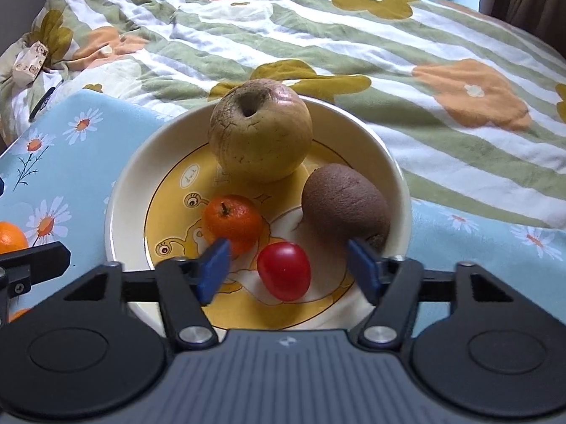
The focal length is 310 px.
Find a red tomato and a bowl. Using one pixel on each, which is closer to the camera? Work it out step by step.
Red tomato: pixel (284, 276), depth: about 16.6 cm
Bowl: pixel (131, 180), depth: about 20.9 cm
Compare the depths: 16.6 < 20.9
Closer: red tomato
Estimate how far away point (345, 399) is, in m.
0.04
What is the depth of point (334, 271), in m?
0.18
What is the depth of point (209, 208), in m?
0.19
